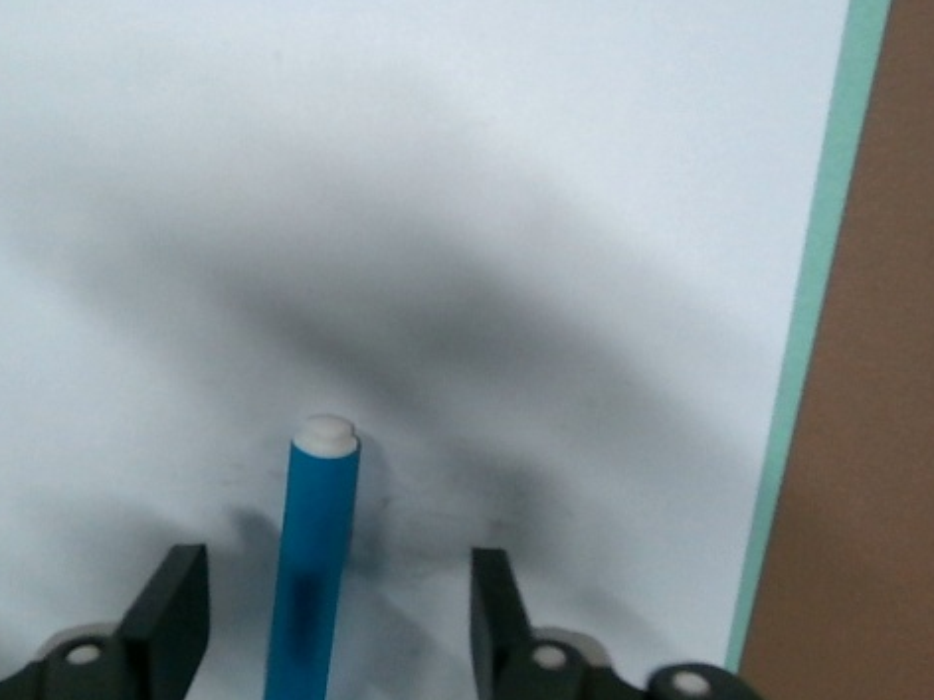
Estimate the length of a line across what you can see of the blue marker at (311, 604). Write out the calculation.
True span ≈ 1.5 cm
Edge pixels: (275, 601), (338, 607)
Apparent span = √((338 − 275)² + (607 − 601)²) = 63 px
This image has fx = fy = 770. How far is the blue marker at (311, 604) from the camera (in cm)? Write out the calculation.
Distance from the camera = focal length × true span / apparent span = 770 × 1.5 / 63 = 18.3 cm
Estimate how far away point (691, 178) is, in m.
0.17
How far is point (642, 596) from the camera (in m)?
0.19
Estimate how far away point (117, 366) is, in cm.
18.8
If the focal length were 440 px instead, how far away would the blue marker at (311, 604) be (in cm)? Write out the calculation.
Distance from the camera = focal length × true span / apparent span = 440 × 1.5 / 63 = 10.5 cm
